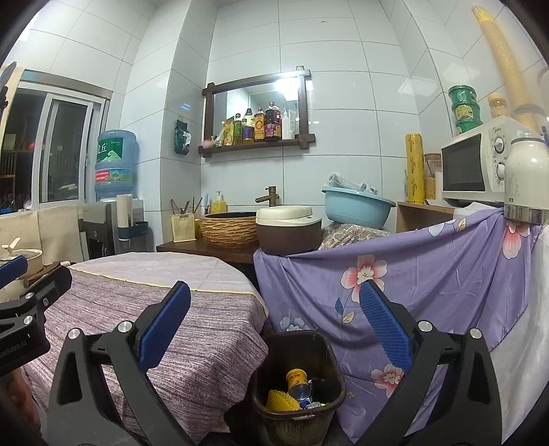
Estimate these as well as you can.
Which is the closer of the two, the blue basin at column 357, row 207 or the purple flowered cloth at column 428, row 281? The purple flowered cloth is closest.
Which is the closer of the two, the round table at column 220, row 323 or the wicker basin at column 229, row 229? The round table is closest.
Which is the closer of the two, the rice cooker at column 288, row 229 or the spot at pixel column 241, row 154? The rice cooker at column 288, row 229 is closest.
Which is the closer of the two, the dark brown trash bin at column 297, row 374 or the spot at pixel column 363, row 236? The dark brown trash bin at column 297, row 374 is closest.
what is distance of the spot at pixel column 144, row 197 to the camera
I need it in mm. The spot at pixel column 144, row 197 sits about 1057 millimeters away.
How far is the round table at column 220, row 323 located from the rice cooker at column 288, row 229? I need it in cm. I get 46.5 centimeters.
